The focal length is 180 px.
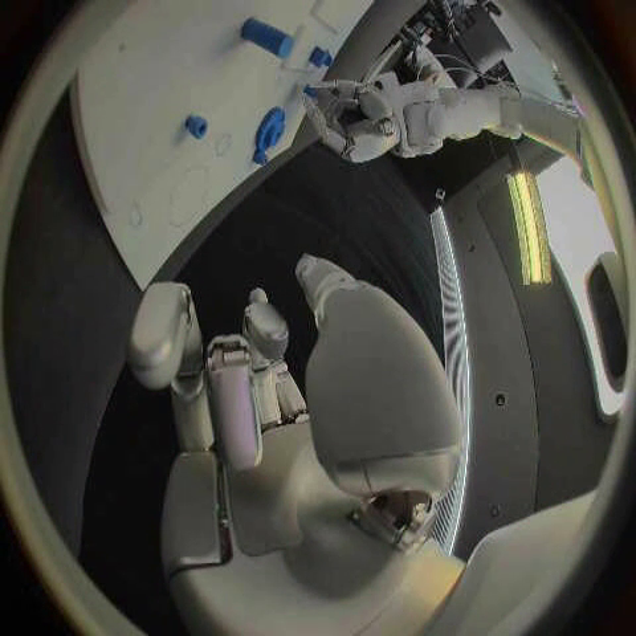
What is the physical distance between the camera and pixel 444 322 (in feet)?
6.163

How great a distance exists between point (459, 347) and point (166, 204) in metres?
2.315

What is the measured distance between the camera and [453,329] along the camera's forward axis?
5.672 feet

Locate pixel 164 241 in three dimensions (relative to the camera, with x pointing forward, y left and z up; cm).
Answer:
(16.3, 17.7, 7.2)

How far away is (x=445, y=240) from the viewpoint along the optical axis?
2.264 metres

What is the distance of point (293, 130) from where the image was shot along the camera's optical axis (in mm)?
313

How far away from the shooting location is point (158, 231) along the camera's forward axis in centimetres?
14.1

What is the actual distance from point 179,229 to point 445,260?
2.971 meters

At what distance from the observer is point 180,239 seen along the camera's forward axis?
0.631ft

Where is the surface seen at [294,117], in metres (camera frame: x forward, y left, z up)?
(0.269, 0.036, 0.318)

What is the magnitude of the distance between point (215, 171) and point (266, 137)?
9.6 centimetres

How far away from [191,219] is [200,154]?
0.080 meters

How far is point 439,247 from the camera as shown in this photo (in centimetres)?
235.4

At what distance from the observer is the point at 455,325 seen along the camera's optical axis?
1.730 m

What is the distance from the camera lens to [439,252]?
2326 mm

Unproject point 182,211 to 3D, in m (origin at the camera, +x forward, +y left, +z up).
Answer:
(0.165, 0.156, 0.101)
